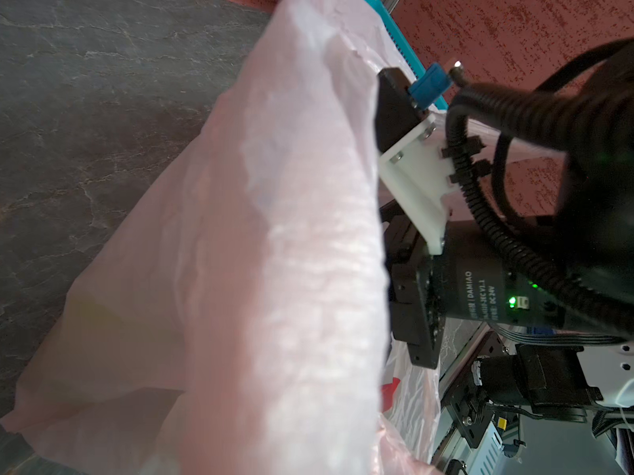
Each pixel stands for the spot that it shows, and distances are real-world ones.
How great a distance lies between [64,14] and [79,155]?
0.627 ft

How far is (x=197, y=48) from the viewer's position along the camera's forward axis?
0.410 metres

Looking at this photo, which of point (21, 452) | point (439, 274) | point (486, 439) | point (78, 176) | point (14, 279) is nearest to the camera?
point (439, 274)

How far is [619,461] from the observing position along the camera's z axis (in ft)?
1.782

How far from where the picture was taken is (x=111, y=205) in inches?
10.53

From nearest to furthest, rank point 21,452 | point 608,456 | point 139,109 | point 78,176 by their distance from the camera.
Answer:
1. point 21,452
2. point 78,176
3. point 139,109
4. point 608,456

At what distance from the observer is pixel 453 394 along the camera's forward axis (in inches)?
15.05

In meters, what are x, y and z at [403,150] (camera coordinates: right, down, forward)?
(0.044, -0.042, 0.136)

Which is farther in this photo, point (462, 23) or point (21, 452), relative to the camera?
point (462, 23)

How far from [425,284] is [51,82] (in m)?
0.406

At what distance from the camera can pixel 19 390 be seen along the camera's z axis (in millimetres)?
184

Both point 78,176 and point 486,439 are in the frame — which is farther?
point 486,439

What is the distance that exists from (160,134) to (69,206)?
12.3cm

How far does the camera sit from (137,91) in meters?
0.330

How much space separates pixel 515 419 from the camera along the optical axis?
0.429 metres

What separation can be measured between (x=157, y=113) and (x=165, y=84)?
5.2 centimetres

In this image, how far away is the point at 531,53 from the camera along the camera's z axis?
0.522 m

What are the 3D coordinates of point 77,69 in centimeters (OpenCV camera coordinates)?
(-27.0, -17.8, 30.3)

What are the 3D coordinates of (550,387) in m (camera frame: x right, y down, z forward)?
(0.271, 0.163, 0.307)

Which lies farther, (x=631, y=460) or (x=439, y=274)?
(x=631, y=460)

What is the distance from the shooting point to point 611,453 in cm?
54.3

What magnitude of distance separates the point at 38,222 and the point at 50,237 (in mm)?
16

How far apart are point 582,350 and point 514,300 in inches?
11.30
